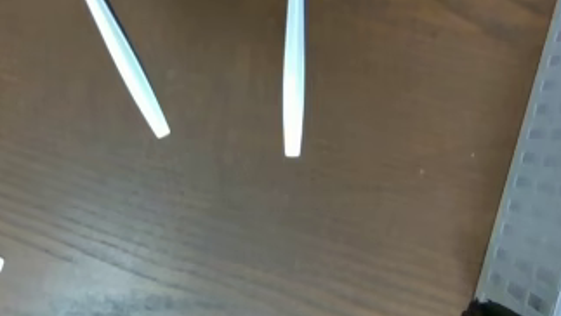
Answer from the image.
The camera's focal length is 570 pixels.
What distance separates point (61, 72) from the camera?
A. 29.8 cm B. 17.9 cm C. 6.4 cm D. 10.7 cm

A. 29.8 cm

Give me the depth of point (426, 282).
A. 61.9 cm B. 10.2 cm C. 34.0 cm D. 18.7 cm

C. 34.0 cm

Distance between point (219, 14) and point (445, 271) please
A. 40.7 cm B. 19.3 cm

B. 19.3 cm

